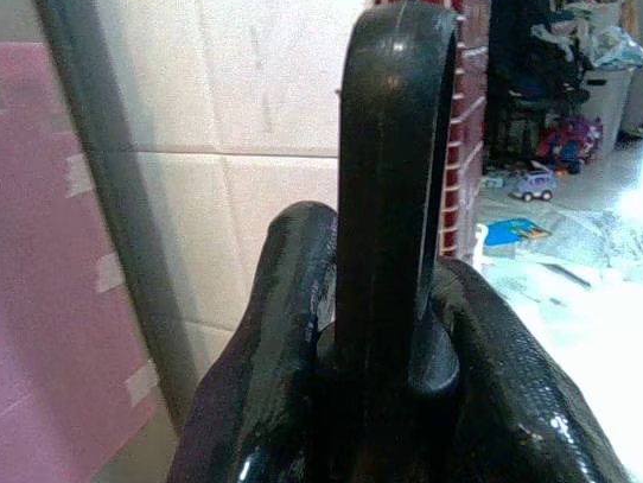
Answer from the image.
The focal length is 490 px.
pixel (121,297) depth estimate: 21.0 inches
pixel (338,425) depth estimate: 2.5 inches
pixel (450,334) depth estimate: 2.8 inches
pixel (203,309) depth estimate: 26.1 inches
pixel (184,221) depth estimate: 24.1 inches
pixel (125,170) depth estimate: 24.4 inches
